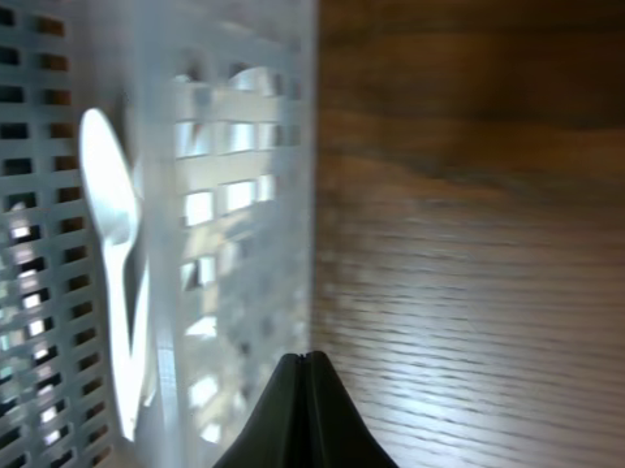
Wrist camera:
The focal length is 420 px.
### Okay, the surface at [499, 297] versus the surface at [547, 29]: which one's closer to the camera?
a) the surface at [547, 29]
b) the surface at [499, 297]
a)

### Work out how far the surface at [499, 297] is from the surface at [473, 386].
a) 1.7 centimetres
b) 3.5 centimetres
b)

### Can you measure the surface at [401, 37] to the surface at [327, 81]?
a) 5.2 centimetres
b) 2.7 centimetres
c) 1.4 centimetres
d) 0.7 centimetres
b)

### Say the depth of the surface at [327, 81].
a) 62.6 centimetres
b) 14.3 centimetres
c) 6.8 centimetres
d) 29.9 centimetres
b)

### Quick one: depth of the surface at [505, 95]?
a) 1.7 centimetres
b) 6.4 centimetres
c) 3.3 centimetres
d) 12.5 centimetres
d)

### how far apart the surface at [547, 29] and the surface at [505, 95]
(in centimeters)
1.9 centimetres

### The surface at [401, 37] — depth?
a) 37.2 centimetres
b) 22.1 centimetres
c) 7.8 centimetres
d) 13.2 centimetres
d)

